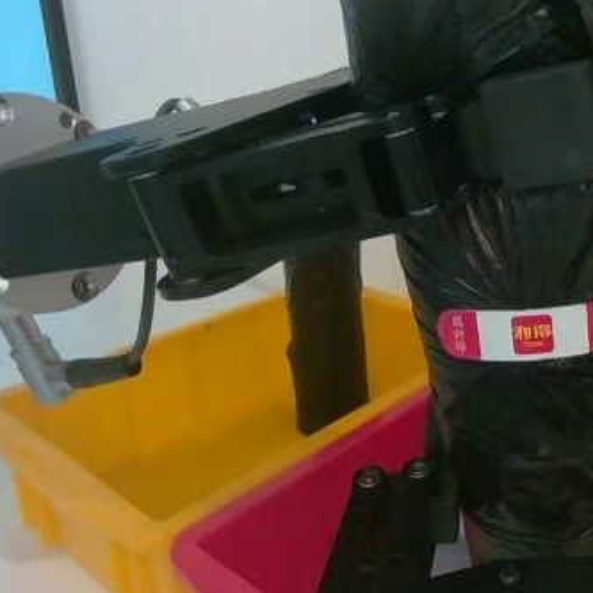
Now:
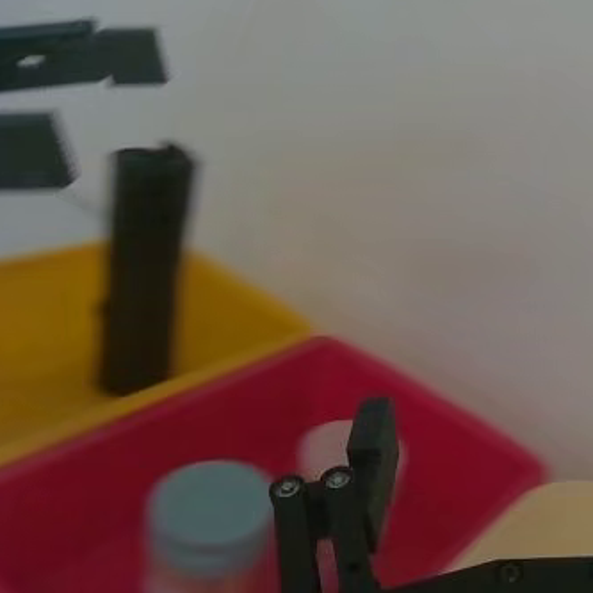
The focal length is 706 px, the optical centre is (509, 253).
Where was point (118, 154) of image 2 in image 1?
hidden
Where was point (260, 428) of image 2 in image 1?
hidden
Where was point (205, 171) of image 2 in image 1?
hidden
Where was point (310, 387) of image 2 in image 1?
hidden
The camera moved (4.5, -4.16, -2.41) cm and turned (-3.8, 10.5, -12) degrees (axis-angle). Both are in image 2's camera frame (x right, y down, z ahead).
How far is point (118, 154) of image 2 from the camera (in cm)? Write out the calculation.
In image 1: hidden, so can't triangulate
Depth ~ 42.5 cm
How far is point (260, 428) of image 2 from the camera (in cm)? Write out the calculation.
In image 1: hidden, so can't triangulate
Depth ~ 44.6 cm
